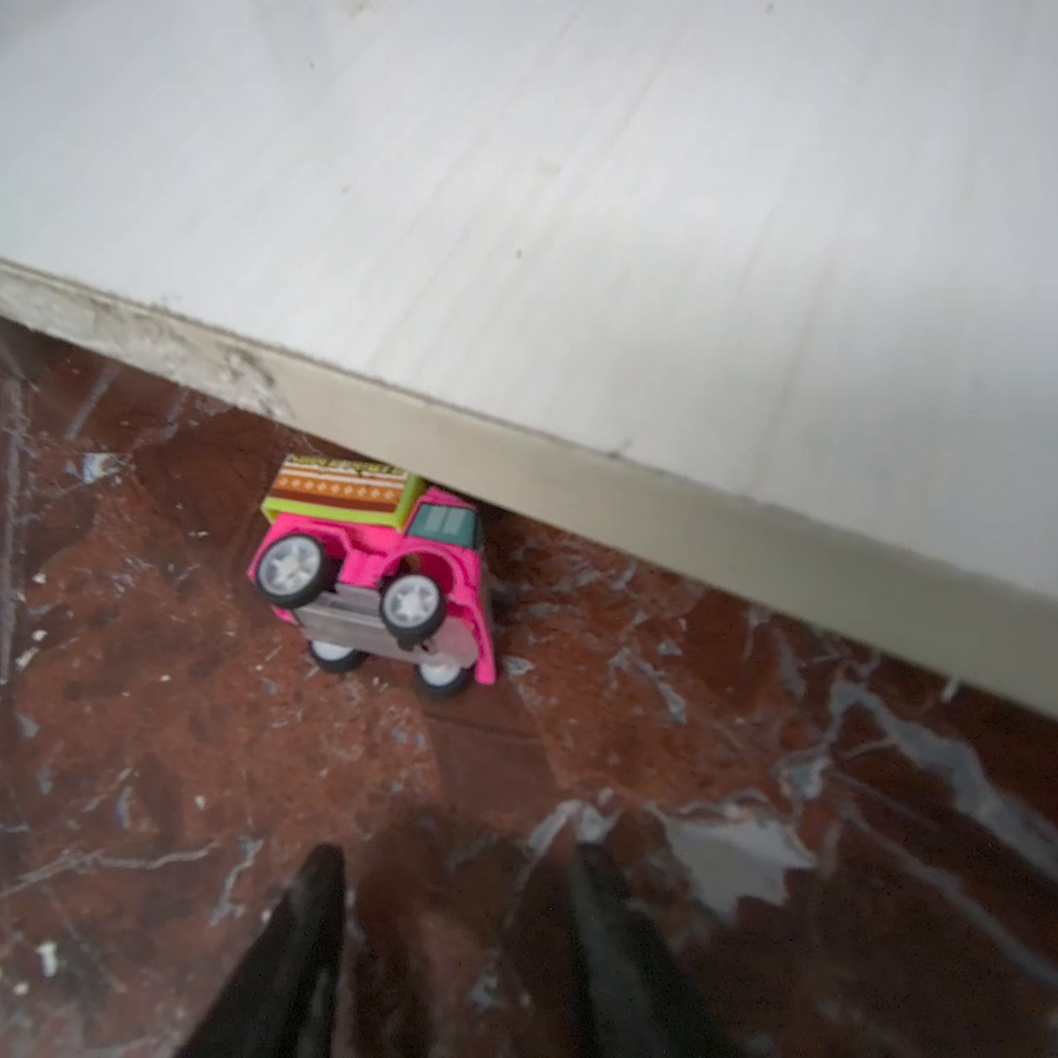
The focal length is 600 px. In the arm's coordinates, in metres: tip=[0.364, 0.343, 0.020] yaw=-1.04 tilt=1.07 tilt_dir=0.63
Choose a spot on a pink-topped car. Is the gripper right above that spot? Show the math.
Pink-topped car: pixel (368, 563)
Going straight down, the gripper lands at: (451, 881)
Gap right in the picture ≈ -0.008 m
Gap up in the picture ≈ 0.041 m
Picture right, in the arm's axes = (cos(yaw), sin(yaw)) = (cos(-1.04), sin(-1.04)) = (0.506, -0.862)
Picture up, in the arm's axes = (-sin(yaw), cos(yaw)) = (0.862, 0.506)
Move = gap right * picture right + gap up * picture up = -0.008 * (0.506, -0.862) + 0.041 * (0.862, 0.506) = (0.031, 0.028) m
Target = tip + move = (0.364, 0.343) + (0.031, 0.028) = (0.395, 0.371) m
Distance to move = sqrt(0.031^2 + 0.028^2) = 0.042 m
Lined up (within 0.02 m)? 0.042 >= 0.02, so no
